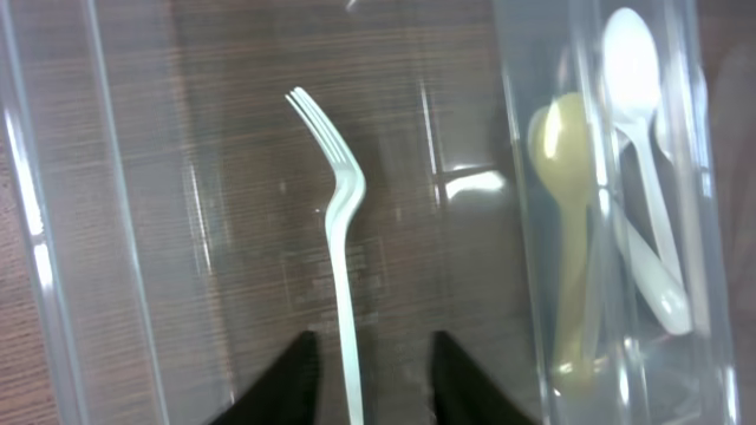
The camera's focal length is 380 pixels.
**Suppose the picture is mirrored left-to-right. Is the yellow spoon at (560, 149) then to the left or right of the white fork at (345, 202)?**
left

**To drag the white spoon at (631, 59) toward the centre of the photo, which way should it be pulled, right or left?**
left

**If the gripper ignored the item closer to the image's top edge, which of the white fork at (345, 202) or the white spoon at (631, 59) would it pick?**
the white fork

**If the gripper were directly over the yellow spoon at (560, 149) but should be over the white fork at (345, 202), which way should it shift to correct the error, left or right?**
left

